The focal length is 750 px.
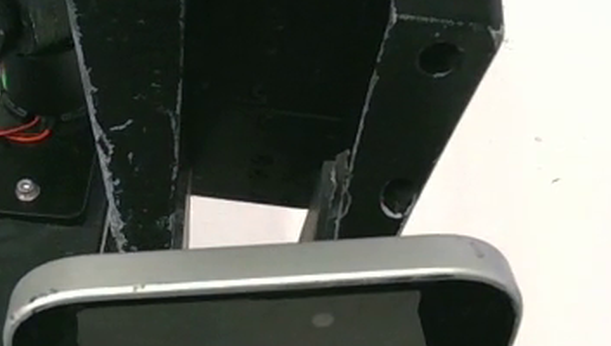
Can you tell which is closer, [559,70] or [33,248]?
[33,248]

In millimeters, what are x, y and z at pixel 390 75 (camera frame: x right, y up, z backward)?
(16, 18, -148)

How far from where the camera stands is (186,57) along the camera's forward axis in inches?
6.11

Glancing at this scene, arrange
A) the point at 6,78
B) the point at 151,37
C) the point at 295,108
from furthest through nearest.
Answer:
the point at 6,78, the point at 295,108, the point at 151,37

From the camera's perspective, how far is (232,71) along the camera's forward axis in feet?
0.525

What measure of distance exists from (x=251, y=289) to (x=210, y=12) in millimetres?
68

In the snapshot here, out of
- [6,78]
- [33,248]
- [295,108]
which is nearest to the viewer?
[295,108]

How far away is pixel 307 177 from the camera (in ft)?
0.606

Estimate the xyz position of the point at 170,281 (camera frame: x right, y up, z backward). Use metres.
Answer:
(-0.018, -0.015, -0.098)

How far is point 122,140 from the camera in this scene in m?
0.156

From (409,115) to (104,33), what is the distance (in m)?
0.061

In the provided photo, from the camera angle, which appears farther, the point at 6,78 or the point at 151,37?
the point at 6,78

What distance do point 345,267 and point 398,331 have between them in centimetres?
1.4

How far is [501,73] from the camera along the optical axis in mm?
572

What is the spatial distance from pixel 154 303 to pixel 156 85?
2.43 inches

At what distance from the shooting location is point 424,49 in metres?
0.145

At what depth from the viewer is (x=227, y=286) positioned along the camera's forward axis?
3.89 inches

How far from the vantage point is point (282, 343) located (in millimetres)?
105

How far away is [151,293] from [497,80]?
1.648ft

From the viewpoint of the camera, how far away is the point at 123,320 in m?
0.100

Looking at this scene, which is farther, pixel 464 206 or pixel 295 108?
pixel 464 206

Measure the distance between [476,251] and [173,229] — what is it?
8.6 cm

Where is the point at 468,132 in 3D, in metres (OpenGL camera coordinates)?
(0.112, 0.027, -0.530)
